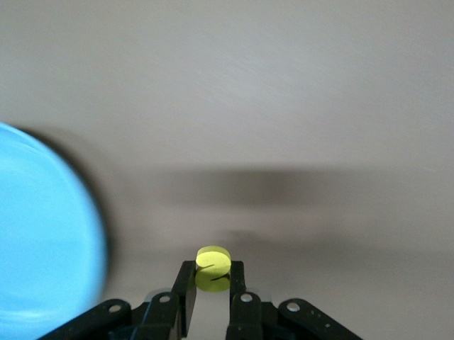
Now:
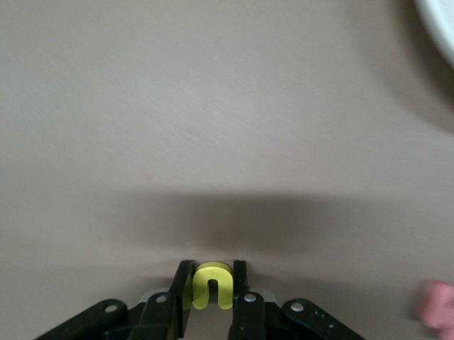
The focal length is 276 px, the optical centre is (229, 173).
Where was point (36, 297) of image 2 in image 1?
[312, 220]
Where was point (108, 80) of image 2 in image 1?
[368, 41]
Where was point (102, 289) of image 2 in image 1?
[364, 210]
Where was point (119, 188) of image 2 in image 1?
[379, 129]
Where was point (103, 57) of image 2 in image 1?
[364, 22]
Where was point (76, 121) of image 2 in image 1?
[342, 78]
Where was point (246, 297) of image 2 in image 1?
on the gripper
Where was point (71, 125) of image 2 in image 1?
[337, 82]
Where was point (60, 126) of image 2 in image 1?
[329, 84]
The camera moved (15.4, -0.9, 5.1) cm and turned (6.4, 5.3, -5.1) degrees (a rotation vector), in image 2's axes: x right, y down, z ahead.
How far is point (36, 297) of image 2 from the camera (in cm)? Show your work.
In image 1: (312, 220)
Lens distortion: small
With the camera's turn undone = (312, 220) rotated by (-6.4, -5.3, 5.1) degrees = (281, 257)
Disparity in x = 281 - 36 = 245 px
Pixels from centre = 281 - 229 = 52 px
Depth = (focal length * move right - pixels from centre * move ahead) / disparity = (276 * 15.4 - 52 * 5.1) / 245 = (4250.4 - 265.2) / 245 = 3985.2 / 245 = 16.3 cm
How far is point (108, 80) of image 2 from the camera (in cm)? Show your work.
In image 1: (368, 41)
Lens distortion: small
With the camera's turn undone = (368, 41) rotated by (-6.4, -5.3, 5.1) degrees = (341, 92)
Disparity in x = 341 - 108 = 233 px
Pixels from centre = 341 - 229 = 112 px
Depth = (focal length * move right - pixels from centre * move ahead) / disparity = (276 * 15.4 - 112 * 5.1) / 233 = (4250.4 - 571.2) / 233 = 3679.2 / 233 = 15.8 cm
